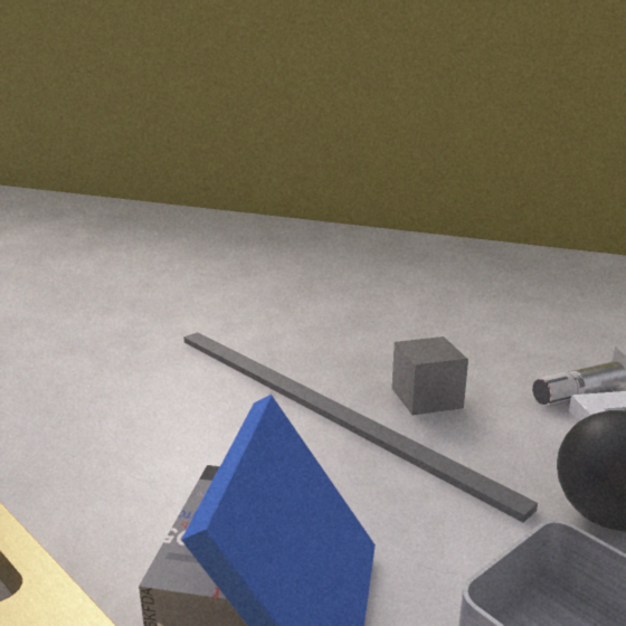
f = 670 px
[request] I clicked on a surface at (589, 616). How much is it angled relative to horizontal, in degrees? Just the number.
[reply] 0
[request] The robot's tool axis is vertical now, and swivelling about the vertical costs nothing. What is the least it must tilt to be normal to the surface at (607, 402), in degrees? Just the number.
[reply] 2
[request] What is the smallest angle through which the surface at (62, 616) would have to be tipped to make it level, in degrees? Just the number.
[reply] 0
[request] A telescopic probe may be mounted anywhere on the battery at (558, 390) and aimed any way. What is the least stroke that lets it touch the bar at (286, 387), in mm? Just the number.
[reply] 96
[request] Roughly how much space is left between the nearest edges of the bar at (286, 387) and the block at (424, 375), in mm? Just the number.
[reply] 28
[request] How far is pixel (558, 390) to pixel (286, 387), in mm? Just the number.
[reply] 176
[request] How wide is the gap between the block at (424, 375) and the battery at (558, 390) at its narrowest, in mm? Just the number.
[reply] 49
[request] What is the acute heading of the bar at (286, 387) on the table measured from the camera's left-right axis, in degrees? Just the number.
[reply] 46
